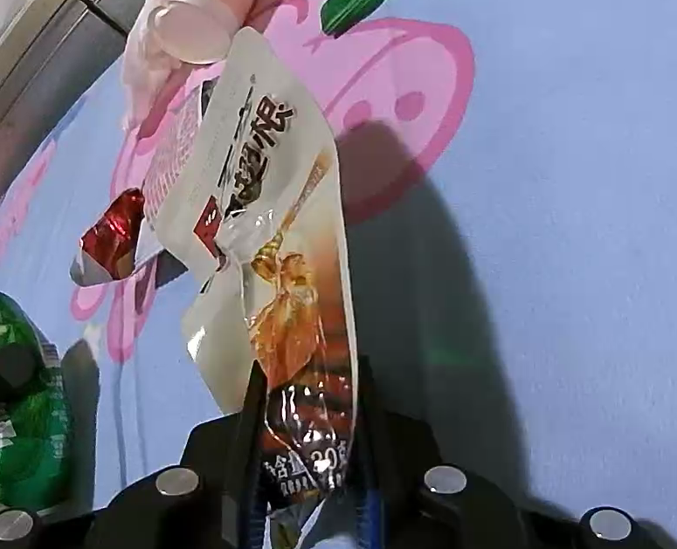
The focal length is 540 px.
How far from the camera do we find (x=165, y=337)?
188 millimetres

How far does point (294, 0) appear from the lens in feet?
0.799

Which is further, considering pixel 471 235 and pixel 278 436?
pixel 471 235

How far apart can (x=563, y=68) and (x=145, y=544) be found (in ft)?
0.448

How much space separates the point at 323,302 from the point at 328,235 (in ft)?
0.040

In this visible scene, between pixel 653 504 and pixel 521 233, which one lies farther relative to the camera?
pixel 521 233

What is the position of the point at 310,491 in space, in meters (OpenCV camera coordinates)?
(-0.004, 0.037, 0.085)

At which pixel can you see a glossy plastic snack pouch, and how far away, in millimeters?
(280,239), 106 millimeters

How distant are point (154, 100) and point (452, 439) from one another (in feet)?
0.858

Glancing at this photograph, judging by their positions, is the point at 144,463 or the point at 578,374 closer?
the point at 578,374

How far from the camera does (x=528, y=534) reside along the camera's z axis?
67 millimetres

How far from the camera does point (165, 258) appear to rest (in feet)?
0.687

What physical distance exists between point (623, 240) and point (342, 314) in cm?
5.9

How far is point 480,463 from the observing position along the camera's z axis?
0.326 feet

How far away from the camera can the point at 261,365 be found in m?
0.100

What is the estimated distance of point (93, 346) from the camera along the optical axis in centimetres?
22.4

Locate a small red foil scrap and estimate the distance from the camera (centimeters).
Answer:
(114, 239), 20.3 centimeters

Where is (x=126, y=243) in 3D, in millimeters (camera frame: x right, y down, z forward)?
(-85, -12, 205)

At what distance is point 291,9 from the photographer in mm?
241
